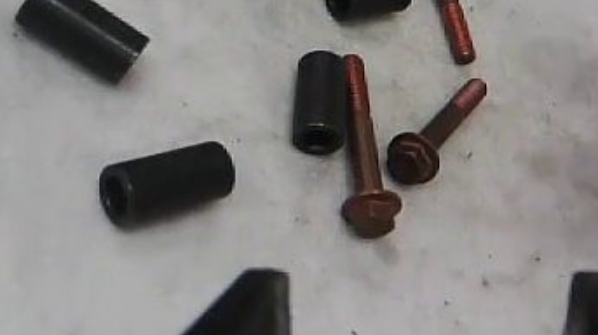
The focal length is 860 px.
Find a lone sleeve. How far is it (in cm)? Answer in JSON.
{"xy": [168, 184], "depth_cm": 23.9}
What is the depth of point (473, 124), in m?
0.355
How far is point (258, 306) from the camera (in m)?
0.102
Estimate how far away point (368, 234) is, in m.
0.286
